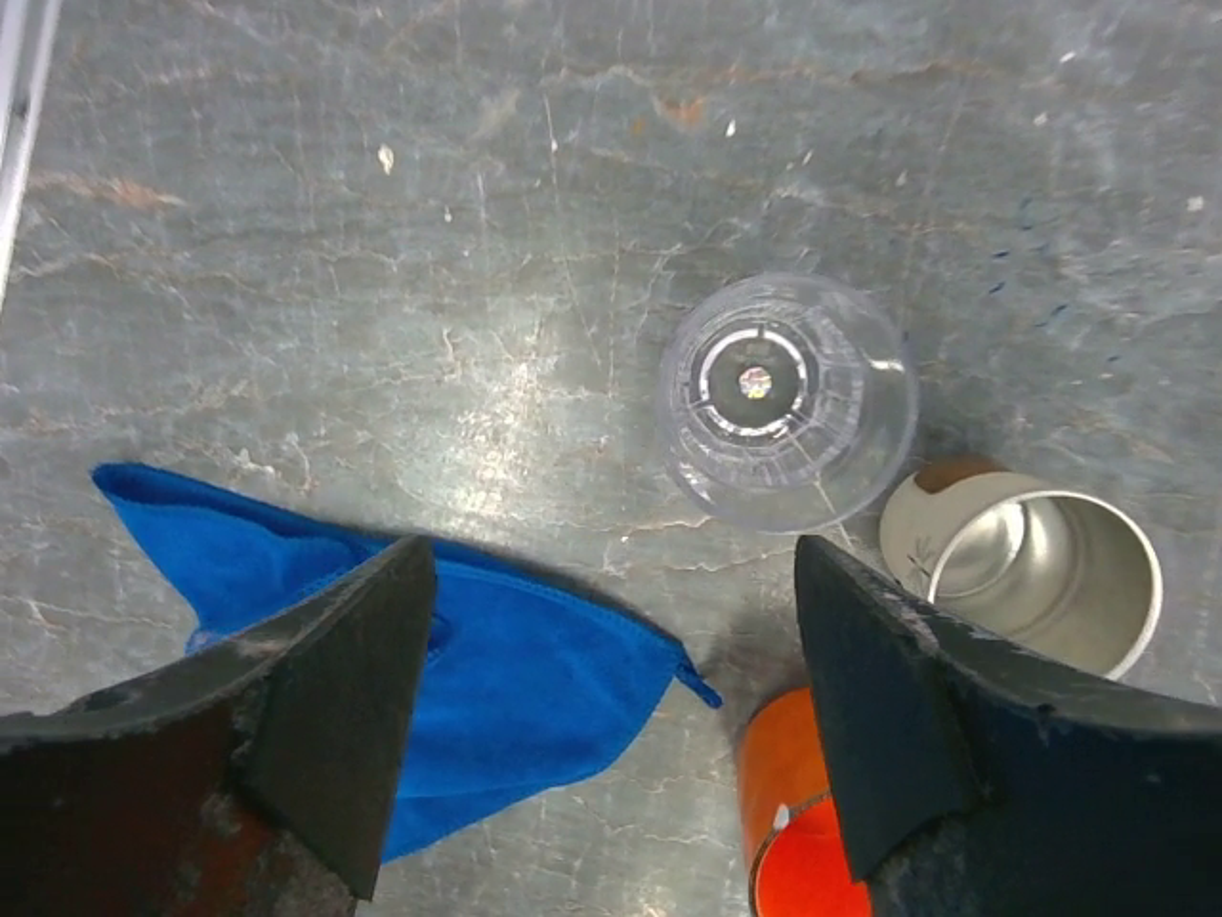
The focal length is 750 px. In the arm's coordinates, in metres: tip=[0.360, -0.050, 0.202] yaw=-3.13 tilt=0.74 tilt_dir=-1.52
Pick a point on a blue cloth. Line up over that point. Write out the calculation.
Blue cloth: at (541, 682)
Where the gripper would land: (630, 441)
Error right in the image ≈ -0.043 m
Error up in the image ≈ -0.115 m
Image right, in the arm's axes = (cos(yaw), sin(yaw)) = (cos(-3.13), sin(-3.13)) = (-1.000, -0.012)
Image up, in the arm's axes = (-sin(yaw), cos(yaw)) = (0.012, -1.000)
Move = error right · image right + error up · image up = -0.043 · (-1.000, -0.012) + (-0.115) · (0.012, -1.000) = (0.042, 0.116) m
New position = tip + move = (0.360, -0.050) + (0.042, 0.116) = (0.402, 0.066) m
Length of the move = √(0.042² + 0.116²) = 0.123 m
Lined up to begin with (within 0.02 m)? 0.123 ≥ 0.02, so no
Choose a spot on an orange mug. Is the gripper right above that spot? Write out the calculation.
Orange mug: at (787, 874)
Where the gripper would land: (630, 441)
Error right in the image ≈ 0.063 m
Error up in the image ≈ -0.168 m
Image right, in the arm's axes = (cos(yaw), sin(yaw)) = (cos(-3.13), sin(-3.13)) = (-1.000, -0.012)
Image up, in the arm's axes = (-sin(yaw), cos(yaw)) = (0.012, -1.000)
Move = error right · image right + error up · image up = 0.063 · (-1.000, -0.012) + (-0.168) · (0.012, -1.000) = (-0.065, 0.167) m
New position = tip + move = (0.360, -0.050) + (-0.065, 0.167) = (0.295, 0.117) m
Length of the move = √((-0.065)² + 0.167²) = 0.179 m
Lined up (within 0.02 m)? 0.179 ≥ 0.02, so no
